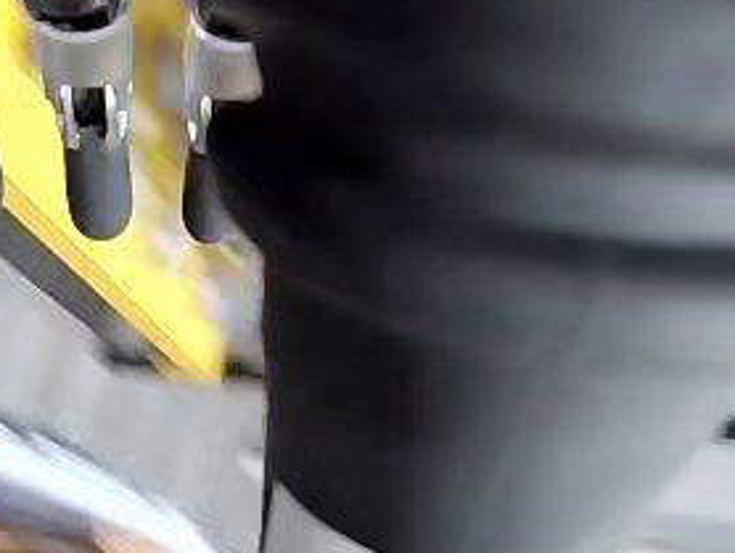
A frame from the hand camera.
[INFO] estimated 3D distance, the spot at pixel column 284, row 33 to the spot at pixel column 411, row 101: 1.3 cm
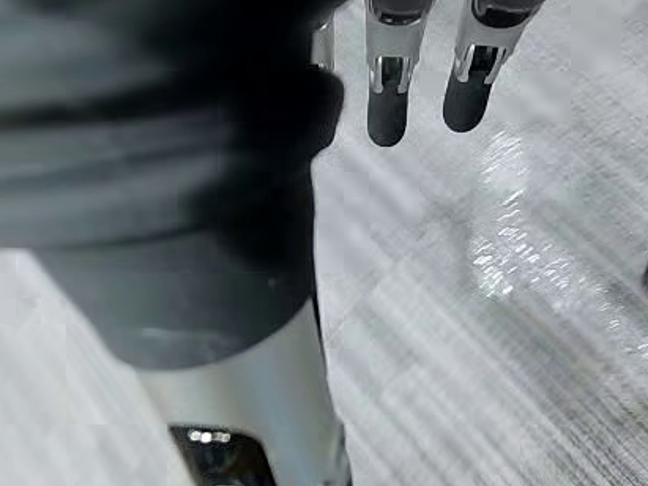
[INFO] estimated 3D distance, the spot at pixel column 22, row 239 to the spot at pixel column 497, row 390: 60.8 cm
